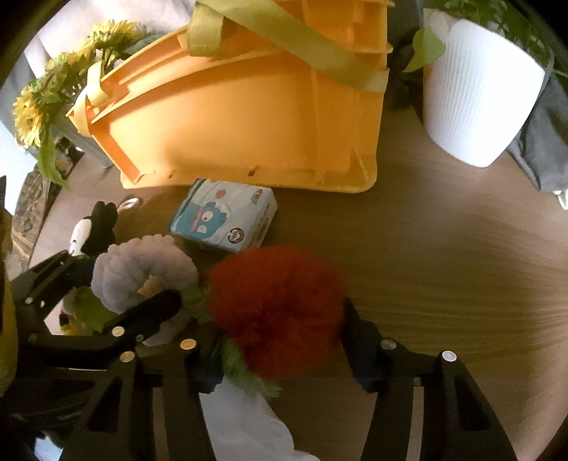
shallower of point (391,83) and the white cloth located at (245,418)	the white cloth located at (245,418)
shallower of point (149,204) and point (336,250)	point (336,250)
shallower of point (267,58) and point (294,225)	point (267,58)
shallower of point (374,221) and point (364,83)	point (364,83)
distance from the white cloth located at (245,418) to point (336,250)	126 mm
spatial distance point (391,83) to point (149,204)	372 mm
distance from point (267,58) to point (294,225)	114 mm
